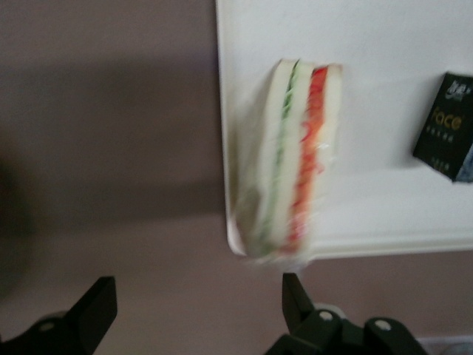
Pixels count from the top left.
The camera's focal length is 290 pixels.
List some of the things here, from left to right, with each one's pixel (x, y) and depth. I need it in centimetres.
- wrapped sandwich: [281, 188]; 18.6 cm
- white tray: [395, 56]; 22.4 cm
- black box: [445, 143]; 22.4 cm

